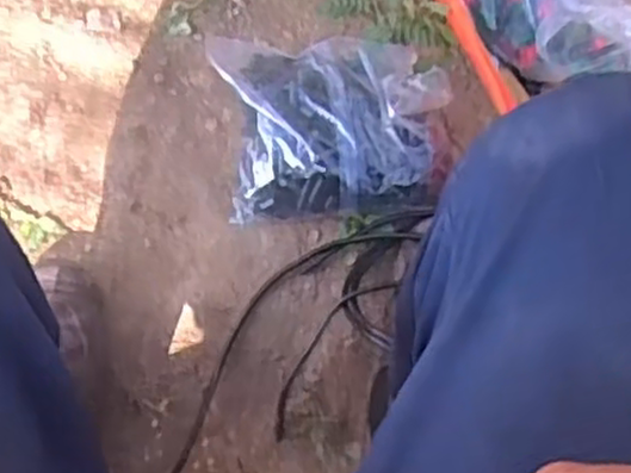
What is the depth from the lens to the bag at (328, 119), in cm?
79.2
